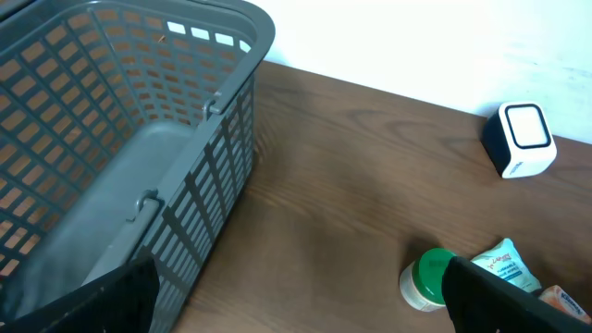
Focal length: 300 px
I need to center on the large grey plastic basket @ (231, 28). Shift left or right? left
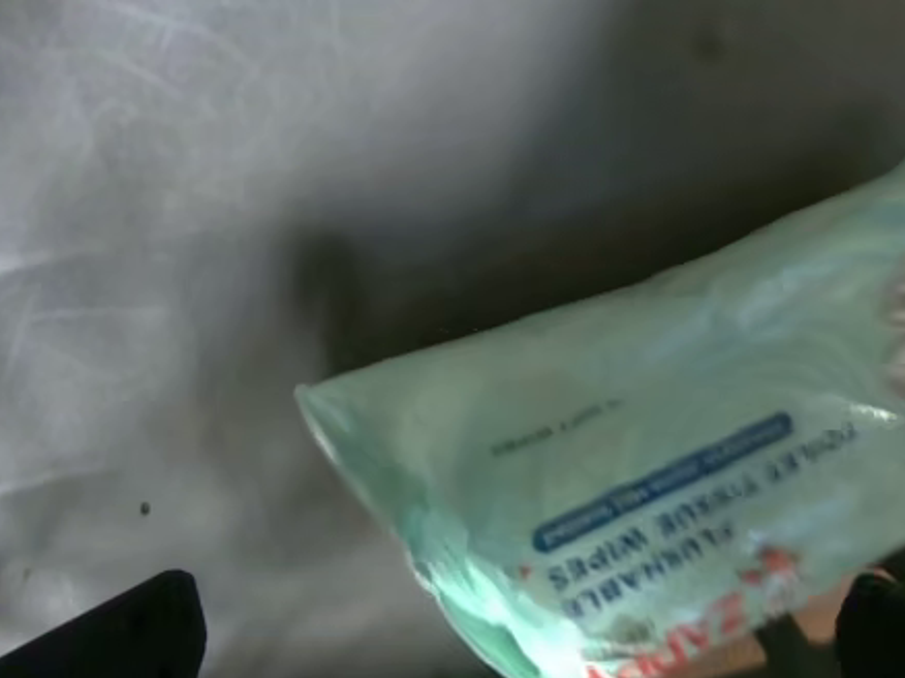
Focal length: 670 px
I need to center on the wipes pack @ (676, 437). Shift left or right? right
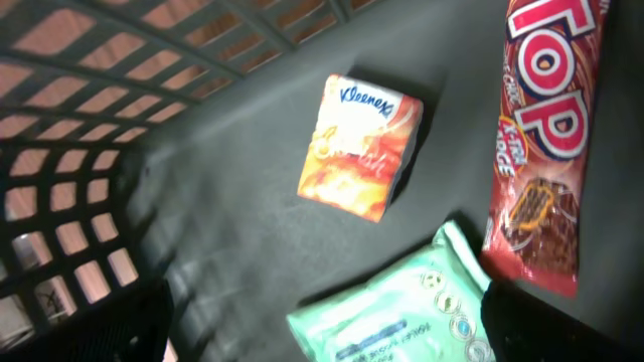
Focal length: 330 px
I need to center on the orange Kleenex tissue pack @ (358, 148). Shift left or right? right
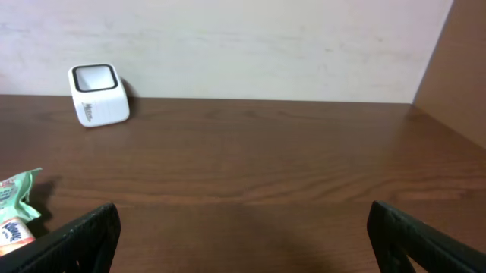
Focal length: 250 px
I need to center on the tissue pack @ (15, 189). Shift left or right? left
